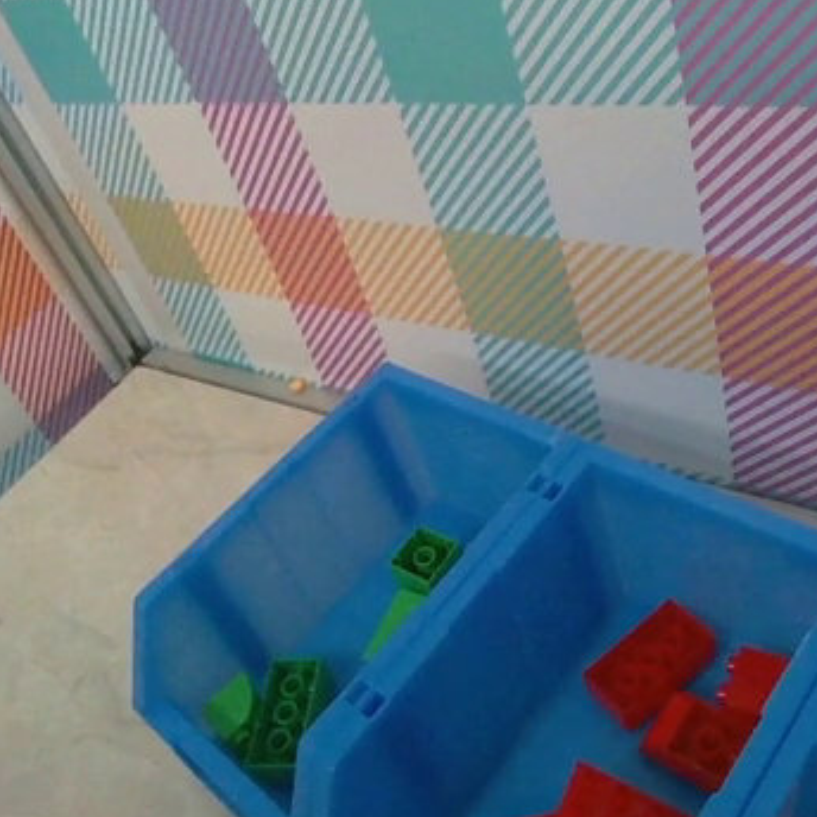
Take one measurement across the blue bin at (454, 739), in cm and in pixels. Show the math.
True size ~ 14.9 cm
Edge pixels: (428, 622), (744, 803)
Apparent size = sqrt((744 - 428)**2 + (803 - 622)**2) = 364 px
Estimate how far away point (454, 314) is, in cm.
64.4
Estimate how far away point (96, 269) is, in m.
0.879
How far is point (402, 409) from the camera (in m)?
0.576
